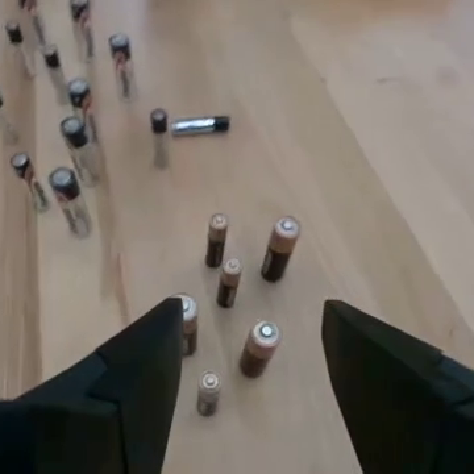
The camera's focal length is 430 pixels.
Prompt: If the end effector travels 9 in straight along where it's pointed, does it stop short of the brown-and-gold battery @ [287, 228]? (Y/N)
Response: N

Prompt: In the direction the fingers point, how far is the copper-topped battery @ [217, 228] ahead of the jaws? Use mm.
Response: Roughly 114 mm.

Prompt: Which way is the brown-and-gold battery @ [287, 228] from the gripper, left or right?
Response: My answer: right.

